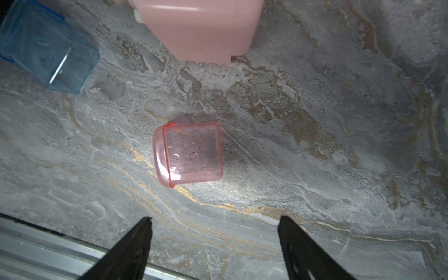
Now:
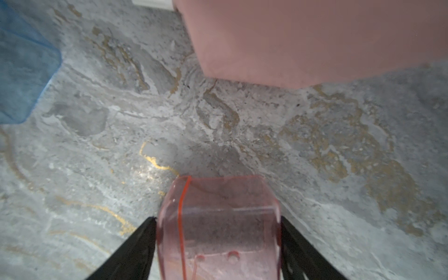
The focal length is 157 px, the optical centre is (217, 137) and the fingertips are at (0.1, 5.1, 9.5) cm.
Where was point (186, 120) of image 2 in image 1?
[170, 87]
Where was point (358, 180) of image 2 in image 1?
[279, 122]
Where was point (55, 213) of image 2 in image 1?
[96, 148]
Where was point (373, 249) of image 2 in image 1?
[294, 169]
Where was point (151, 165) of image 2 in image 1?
[151, 116]
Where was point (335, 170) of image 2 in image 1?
[263, 116]
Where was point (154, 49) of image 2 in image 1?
[150, 46]
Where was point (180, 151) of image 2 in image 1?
[167, 107]
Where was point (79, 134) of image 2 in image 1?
[109, 99]
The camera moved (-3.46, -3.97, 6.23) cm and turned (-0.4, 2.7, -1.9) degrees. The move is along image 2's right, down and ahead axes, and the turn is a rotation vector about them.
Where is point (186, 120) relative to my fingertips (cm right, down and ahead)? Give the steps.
Same point in image 1: (170, 87)
Lens distortion: small, but non-square pixels can throw off triangulation
Depth by eye ≈ 9.4 cm
Right of the camera = (x - centre x) * depth / focal length = (186 - 217) * 9.4 / 157 = -1.9 cm
Down from the camera = (y - centre y) * depth / focal length = (120 - 137) * 9.4 / 157 = -1.0 cm
Offset = (right, down, depth) - fingertips = (-1.9, -1.0, 9.4) - (0.1, 5.1, 9.5) = (-2.0, -6.1, -0.1) cm
Between the fingers? no
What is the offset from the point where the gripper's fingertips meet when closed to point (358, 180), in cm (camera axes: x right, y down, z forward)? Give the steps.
Same point in image 1: (279, 122)
Lens distortion: small
Corrected for the turn = (279, 122) rotated by (0.4, -2.7, 1.9) degrees = (271, 123)
Shift in x = 271 - 358 = -87 px
Pixels from centre = 271 - 217 = 54 px
Depth = (focal length * move right - pixels from centre * move ahead) / shift = (157 * (-3.46) - 54 * 6.23) / (-87) = (-543.22 - 336.42) / (-87) = -879.64 / (-87) = 10.1 cm
Right of the camera ≈ 9.1 cm
Down from the camera ≈ 2.6 cm
Offset = (right, down, depth) - fingertips = (9.1, 2.6, 10.1) - (0.1, 5.1, 9.5) = (9.0, -2.5, 0.6) cm
Between the fingers? no
